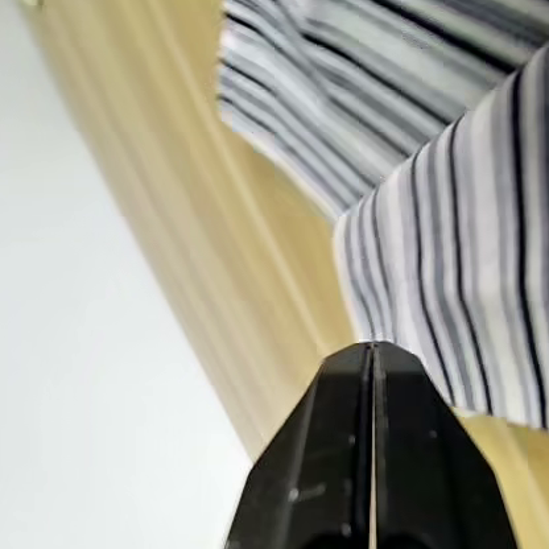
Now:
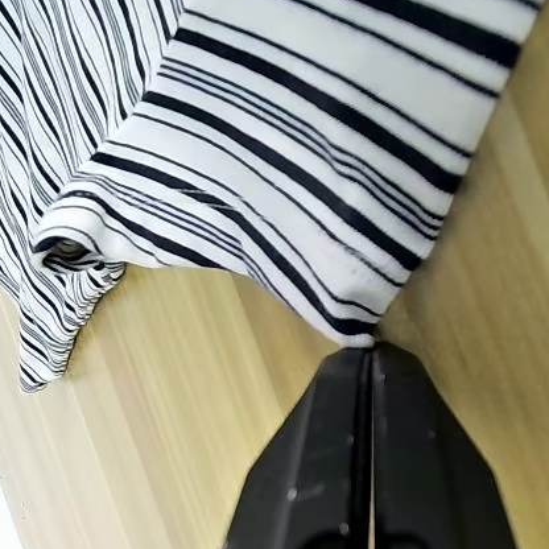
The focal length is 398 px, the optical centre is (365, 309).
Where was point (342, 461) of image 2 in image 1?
on the gripper
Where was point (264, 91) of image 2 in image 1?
out of view
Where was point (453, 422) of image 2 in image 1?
on the gripper
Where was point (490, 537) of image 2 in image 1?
on the gripper
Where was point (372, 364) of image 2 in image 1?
on the gripper
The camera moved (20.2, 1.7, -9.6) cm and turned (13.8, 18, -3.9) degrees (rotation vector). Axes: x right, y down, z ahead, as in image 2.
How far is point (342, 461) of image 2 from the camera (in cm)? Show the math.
Same point in image 1: it moves with the camera, so can't triangulate
Depth ~ 6.1 cm
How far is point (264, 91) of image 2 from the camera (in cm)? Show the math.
Same point in image 1: out of view, so can't triangulate
Depth ~ 8.4 cm
